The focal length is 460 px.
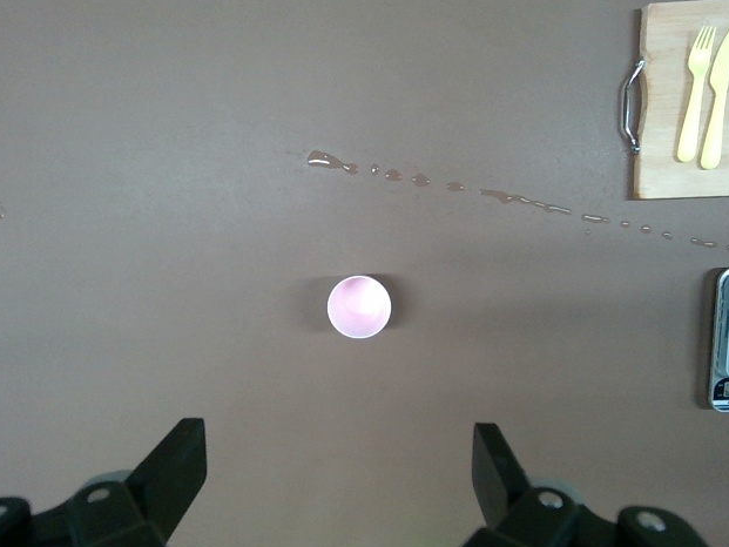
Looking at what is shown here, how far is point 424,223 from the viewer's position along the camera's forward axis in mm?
618

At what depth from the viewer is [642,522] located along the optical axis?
9.4cm

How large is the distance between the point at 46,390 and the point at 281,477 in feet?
1.202

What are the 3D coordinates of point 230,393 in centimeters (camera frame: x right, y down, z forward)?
(-19.4, 17.4, 65.8)

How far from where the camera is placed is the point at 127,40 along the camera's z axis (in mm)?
591

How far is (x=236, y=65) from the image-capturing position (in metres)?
0.593

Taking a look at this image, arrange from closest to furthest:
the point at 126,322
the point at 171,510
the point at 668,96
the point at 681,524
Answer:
the point at 681,524 → the point at 171,510 → the point at 668,96 → the point at 126,322

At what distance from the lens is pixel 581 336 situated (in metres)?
0.635

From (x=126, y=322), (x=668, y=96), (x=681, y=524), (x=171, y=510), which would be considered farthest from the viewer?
(x=126, y=322)

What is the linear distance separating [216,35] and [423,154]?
12.15 inches

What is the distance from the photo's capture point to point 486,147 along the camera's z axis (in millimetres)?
601

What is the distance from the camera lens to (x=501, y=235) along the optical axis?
24.32 inches

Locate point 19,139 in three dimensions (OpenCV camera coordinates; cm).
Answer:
(-46.4, -18.1, 61.2)

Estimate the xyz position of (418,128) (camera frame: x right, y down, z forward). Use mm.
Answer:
(71, -191, 600)

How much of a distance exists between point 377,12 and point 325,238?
0.979 ft

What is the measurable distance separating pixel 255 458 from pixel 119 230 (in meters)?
0.380

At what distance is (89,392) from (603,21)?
86.9 centimetres

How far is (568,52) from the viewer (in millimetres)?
581

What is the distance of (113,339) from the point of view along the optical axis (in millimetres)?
650

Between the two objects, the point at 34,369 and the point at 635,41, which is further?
the point at 34,369

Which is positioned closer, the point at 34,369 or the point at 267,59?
the point at 267,59

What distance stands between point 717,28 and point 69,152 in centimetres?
84.7

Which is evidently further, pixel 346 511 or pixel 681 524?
pixel 346 511
